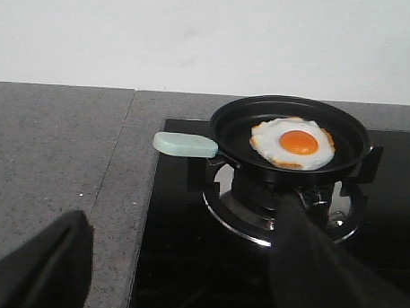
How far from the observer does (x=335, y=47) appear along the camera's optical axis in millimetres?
692

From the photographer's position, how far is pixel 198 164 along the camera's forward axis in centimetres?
46.2

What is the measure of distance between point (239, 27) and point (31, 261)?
2.079 feet

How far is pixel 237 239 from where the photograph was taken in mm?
448

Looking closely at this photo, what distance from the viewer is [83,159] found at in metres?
0.560

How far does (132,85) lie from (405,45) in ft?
1.430

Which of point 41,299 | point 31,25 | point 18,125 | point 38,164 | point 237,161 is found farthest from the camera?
point 31,25

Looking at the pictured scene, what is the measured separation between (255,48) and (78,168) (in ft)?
1.103

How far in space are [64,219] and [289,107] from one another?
0.446 meters

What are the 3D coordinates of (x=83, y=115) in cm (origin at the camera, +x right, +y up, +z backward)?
(-18.2, 5.8, -65.6)

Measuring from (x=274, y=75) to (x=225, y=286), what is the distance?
41.8cm

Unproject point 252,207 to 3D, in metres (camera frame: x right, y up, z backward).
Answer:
(0.050, -0.057, -0.467)

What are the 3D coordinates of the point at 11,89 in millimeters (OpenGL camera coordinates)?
(-319, 106, -717)

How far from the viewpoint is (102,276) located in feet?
1.327

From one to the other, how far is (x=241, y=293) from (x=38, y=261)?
1.079 ft

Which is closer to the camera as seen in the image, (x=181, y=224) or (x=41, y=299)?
(x=41, y=299)

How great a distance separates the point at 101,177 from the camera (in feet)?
1.737

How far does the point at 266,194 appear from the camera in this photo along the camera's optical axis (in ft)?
1.499

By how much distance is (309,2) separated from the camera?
653mm

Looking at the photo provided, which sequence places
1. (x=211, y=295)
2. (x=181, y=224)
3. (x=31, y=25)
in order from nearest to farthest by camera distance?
(x=211, y=295) → (x=181, y=224) → (x=31, y=25)

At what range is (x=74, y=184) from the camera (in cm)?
51.5

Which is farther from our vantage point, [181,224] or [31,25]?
[31,25]
